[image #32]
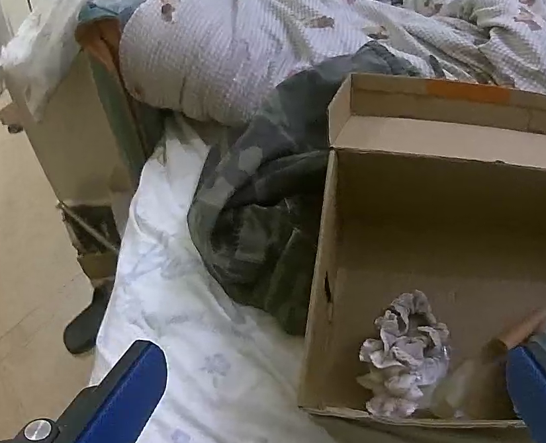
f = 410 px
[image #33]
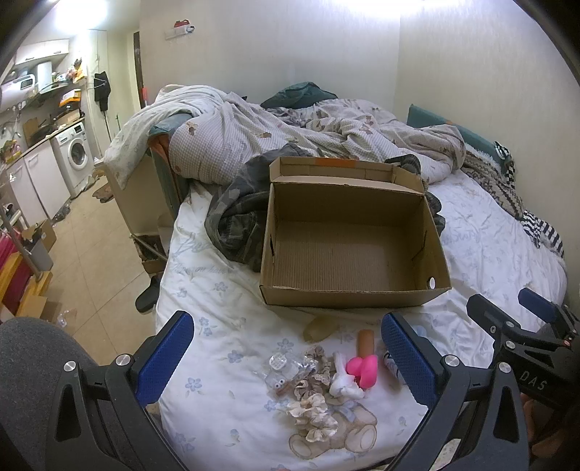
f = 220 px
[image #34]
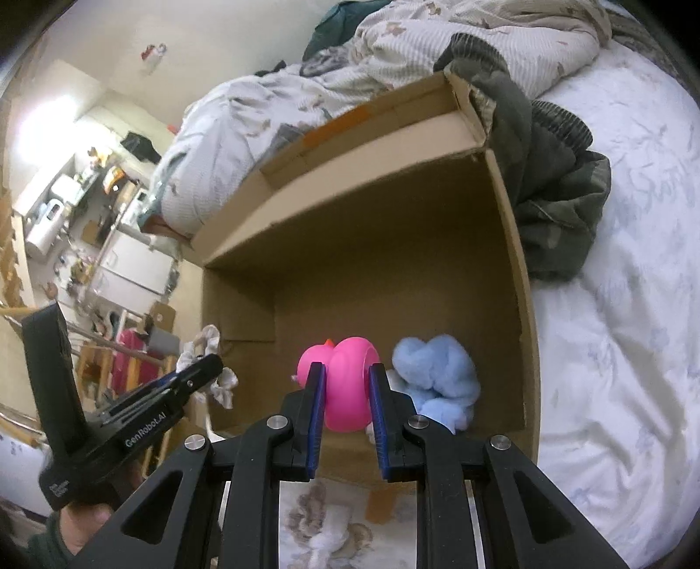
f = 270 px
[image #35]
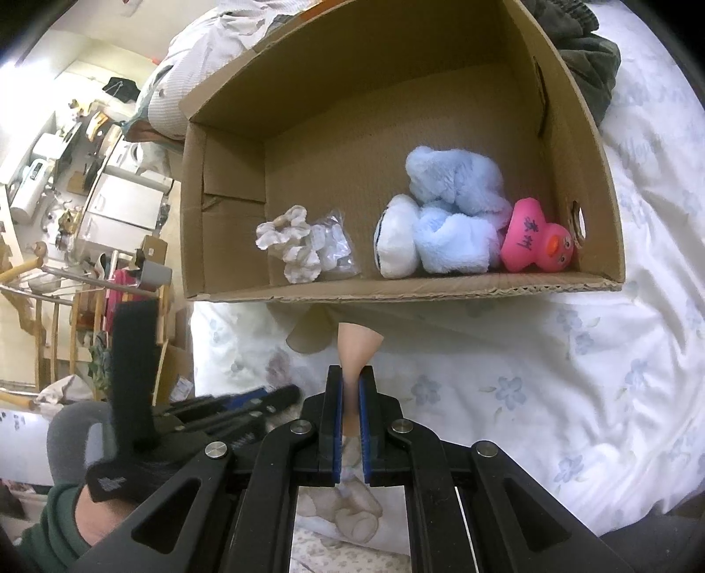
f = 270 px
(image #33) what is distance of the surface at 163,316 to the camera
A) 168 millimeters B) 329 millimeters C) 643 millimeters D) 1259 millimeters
B

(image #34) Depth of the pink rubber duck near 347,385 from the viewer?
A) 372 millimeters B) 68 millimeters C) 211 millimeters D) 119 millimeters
D

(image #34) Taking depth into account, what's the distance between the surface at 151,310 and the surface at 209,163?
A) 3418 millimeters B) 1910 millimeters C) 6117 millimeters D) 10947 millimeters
B

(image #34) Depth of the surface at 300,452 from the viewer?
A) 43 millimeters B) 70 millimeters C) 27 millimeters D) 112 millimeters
B

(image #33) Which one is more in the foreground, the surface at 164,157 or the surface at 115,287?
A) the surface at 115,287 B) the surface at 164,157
B

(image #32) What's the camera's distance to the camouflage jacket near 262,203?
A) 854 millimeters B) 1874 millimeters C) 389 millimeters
C

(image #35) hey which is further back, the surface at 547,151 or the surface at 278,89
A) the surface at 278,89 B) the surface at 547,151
A

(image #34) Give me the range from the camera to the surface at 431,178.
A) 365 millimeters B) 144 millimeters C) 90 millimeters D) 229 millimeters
B

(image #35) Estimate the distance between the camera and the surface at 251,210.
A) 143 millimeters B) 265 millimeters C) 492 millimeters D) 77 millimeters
B

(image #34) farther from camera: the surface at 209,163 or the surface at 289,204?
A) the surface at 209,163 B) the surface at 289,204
A

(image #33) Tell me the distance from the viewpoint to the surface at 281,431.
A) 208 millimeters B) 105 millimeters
A

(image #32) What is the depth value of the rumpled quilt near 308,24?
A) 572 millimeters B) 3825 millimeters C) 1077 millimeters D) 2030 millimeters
A

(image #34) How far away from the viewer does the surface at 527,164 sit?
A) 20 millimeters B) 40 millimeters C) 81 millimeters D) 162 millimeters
D

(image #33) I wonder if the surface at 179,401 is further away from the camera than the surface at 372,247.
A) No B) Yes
A

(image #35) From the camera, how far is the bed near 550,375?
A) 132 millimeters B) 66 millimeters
A

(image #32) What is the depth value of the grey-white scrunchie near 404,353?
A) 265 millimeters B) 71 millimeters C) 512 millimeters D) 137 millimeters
A

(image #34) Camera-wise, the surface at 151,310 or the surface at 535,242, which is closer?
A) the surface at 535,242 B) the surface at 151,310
A

